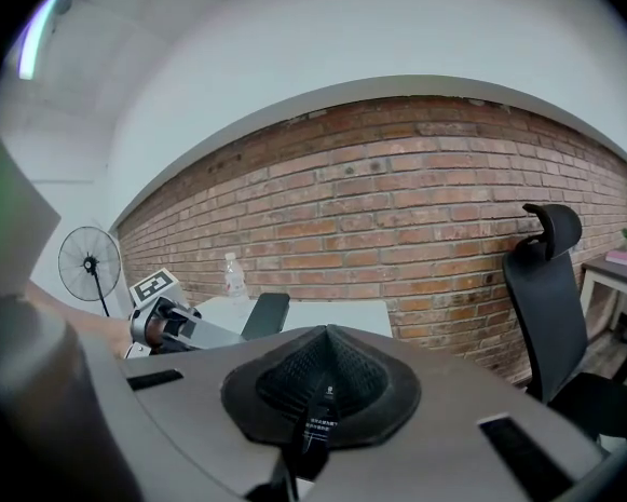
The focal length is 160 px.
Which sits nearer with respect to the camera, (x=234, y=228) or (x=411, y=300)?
(x=411, y=300)

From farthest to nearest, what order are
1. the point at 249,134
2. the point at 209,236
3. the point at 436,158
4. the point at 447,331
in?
1. the point at 209,236
2. the point at 249,134
3. the point at 447,331
4. the point at 436,158

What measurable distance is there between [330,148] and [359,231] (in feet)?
1.005

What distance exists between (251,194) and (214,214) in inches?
9.66

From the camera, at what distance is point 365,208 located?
1.650 feet

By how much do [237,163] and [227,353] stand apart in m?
0.764

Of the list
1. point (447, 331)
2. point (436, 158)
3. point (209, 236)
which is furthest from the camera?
point (209, 236)

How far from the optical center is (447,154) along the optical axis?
0.385 metres

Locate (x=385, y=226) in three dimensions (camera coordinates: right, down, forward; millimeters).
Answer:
(232, -80, 491)

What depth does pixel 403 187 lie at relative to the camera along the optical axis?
454 millimetres

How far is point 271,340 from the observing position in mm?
89

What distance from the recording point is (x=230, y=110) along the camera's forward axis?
0.450 metres

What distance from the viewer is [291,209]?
58.5 centimetres

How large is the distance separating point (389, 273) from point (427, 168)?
371 mm

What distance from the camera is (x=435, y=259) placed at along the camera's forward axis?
45.6cm

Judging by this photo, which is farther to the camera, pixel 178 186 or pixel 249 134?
pixel 178 186

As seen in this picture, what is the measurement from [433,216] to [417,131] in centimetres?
29.3

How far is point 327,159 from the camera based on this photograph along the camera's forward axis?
1.687 ft

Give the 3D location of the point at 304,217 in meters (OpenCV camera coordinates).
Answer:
(-0.031, -0.119, 0.573)

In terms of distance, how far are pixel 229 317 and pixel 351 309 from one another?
44.4cm

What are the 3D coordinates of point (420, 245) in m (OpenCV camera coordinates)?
(0.345, -0.016, 0.466)

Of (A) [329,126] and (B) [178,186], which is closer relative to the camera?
(A) [329,126]

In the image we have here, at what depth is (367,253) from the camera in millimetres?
524
